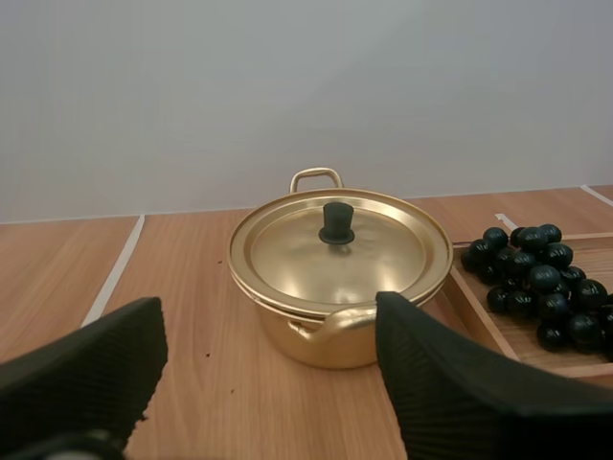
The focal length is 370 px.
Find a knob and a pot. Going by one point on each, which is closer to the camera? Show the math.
Knob: pixel (335, 223), depth ~ 27.5 cm
Pot: pixel (326, 339), depth ~ 22.1 cm
Depths: 22.1 < 27.5
Closer: pot
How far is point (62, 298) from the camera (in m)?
0.345
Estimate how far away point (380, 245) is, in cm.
28.2
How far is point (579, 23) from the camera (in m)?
0.429
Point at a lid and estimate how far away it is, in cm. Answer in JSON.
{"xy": [335, 257], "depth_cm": 26.8}
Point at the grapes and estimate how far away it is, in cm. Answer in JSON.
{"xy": [541, 282], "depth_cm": 27.7}
